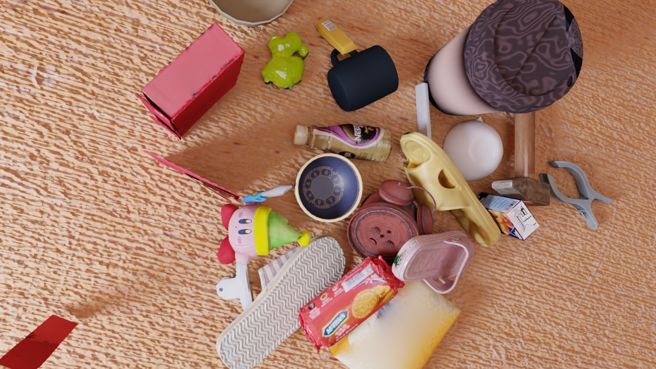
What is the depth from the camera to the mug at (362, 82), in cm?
79.8
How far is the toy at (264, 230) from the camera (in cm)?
74.8
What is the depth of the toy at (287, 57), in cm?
78.7
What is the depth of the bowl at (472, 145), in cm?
86.2
